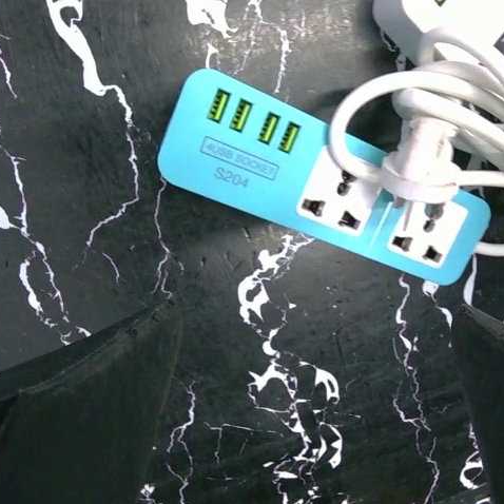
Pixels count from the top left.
Will a move to the left bring the gripper farther from the white plug at column 419, row 158?
A. Yes B. No
A
What horizontal direction, left or right, takes the white plug at column 419, row 158 to the teal power strip at column 322, row 207 in this picture?
A. left B. right
A
